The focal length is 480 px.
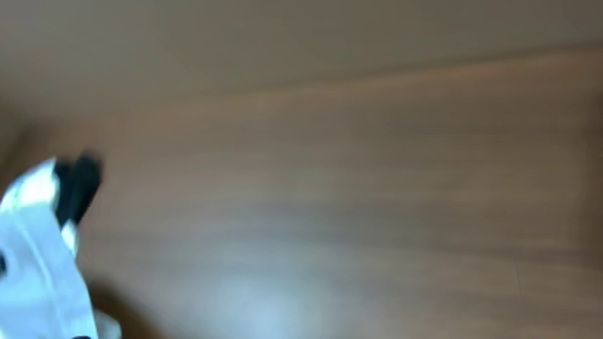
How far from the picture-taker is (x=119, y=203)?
71.2 centimetres

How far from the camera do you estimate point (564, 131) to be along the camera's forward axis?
0.428 meters

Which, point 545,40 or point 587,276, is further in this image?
point 545,40

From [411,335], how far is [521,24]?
12.58 inches

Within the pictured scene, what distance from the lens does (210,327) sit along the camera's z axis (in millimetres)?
501

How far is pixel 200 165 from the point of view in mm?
668

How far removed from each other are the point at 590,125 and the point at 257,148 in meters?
0.381

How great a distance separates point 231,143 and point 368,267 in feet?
0.972

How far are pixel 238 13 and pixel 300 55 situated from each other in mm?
90

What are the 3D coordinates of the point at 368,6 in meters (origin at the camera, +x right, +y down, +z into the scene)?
(0.072, -0.171, 0.503)

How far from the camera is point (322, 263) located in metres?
0.478

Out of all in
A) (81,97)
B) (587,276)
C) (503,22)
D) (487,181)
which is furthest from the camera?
(81,97)

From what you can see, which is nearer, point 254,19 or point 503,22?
point 503,22

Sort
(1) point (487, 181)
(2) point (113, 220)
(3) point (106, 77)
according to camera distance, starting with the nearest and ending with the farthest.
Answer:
1. (1) point (487, 181)
2. (2) point (113, 220)
3. (3) point (106, 77)

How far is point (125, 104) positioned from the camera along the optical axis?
85.4cm

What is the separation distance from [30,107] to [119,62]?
1.189ft

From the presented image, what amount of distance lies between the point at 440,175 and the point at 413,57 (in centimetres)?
15.9

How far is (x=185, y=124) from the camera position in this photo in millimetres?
744

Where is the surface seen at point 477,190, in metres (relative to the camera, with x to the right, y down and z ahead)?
(0.165, 0.019, 0.438)

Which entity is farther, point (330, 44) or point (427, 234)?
point (330, 44)

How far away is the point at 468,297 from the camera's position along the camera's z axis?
387mm

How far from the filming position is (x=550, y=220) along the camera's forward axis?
38.9 centimetres

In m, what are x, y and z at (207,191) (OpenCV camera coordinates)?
(-0.122, 0.029, 0.628)
